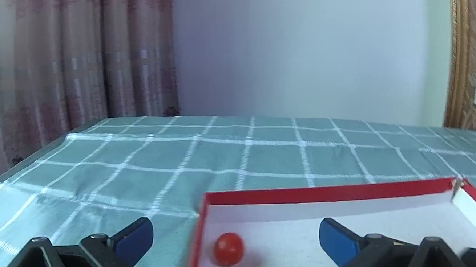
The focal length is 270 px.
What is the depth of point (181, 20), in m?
1.197
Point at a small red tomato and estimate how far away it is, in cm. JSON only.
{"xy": [229, 246], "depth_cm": 21.5}
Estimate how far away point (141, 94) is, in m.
1.184
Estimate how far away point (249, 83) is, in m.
1.209
